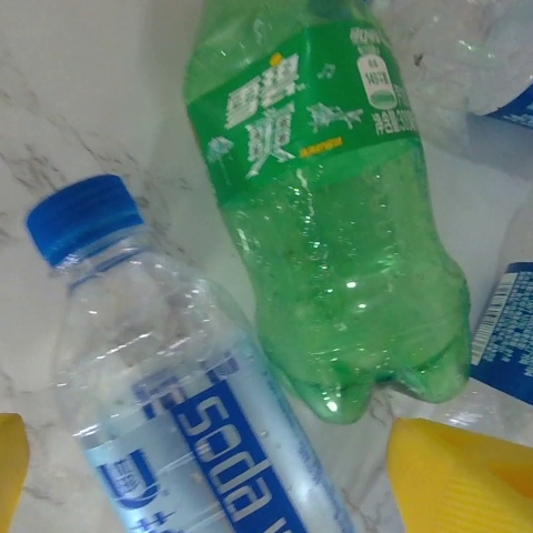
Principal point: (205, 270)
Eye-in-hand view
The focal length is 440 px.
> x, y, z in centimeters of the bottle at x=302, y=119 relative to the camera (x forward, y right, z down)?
(10.4, 2.3, -3.6)
